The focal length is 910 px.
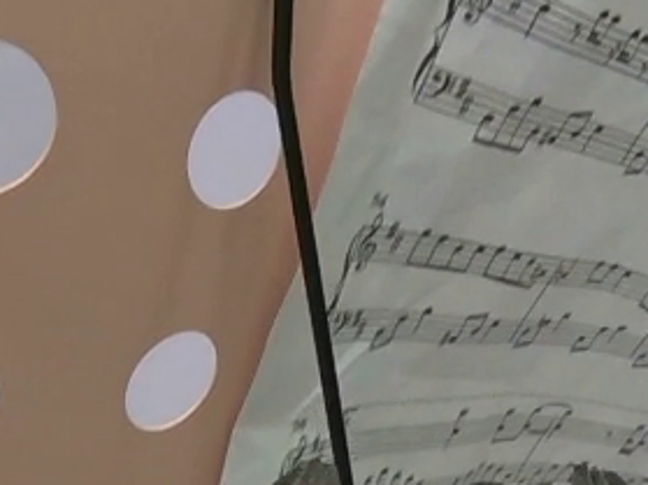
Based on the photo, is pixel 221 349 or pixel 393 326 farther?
pixel 393 326

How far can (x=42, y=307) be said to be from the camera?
14.4 centimetres

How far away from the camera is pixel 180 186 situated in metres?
0.153

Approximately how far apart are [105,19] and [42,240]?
3.2 cm

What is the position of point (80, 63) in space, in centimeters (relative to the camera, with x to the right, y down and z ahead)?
(-3.1, -2.3, 13.3)

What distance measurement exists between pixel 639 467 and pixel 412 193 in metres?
0.137

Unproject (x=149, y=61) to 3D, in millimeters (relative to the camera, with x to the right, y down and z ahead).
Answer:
(-24, -25, 140)

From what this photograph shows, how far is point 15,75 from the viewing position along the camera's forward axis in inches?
5.01

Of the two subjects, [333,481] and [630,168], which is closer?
[333,481]

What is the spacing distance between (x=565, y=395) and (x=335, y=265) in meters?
0.093

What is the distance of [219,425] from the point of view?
18.5 centimetres

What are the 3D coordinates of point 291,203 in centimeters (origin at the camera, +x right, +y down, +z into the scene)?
(-0.5, -0.7, 17.4)

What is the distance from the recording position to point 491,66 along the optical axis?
183mm

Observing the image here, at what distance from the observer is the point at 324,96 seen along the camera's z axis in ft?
0.556

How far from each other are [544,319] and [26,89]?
0.144m

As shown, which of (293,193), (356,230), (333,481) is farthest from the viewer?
(356,230)

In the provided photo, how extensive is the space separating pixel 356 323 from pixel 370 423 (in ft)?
0.110

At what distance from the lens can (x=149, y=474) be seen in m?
0.175

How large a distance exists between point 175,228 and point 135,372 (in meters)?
0.026

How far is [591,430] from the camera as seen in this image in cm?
26.1

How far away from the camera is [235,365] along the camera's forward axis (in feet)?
0.593

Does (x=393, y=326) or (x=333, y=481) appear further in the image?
(x=393, y=326)

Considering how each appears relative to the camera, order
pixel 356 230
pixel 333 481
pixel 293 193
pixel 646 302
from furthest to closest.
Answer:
pixel 646 302 → pixel 356 230 → pixel 293 193 → pixel 333 481
